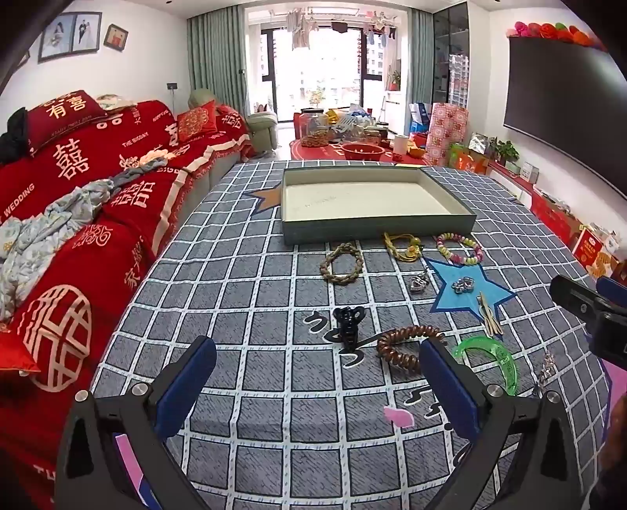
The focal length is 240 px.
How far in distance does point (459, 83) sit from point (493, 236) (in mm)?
2942

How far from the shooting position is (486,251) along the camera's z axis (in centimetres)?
29.2

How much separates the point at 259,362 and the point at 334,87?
5.008 meters

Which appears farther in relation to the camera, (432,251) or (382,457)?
(432,251)

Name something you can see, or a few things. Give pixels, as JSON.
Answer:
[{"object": "yellow cord bracelet", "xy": [403, 246]}, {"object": "bead bracelet", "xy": [459, 248]}, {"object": "brown coil tie", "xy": [405, 345]}, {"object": "braided bracelet", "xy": [341, 265]}, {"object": "green bangle", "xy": [490, 363]}, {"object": "red bowl", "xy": [362, 151]}]

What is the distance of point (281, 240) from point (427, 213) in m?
0.245

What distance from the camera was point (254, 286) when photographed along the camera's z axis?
25.4 centimetres

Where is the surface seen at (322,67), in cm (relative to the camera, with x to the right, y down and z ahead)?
(12.0, -379.7, 341.6)

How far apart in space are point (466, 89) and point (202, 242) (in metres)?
3.060

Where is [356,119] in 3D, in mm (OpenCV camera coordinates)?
(238, -892, 1240)

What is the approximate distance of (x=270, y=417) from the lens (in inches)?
5.93

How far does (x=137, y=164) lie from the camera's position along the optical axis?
45.52 inches

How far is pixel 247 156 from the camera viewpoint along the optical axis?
2.249 m

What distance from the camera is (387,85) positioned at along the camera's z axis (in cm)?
350.0

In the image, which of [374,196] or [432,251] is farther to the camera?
[374,196]

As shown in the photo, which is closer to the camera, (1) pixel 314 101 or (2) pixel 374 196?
(2) pixel 374 196

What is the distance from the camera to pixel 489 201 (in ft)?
1.419

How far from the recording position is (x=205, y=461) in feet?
0.388
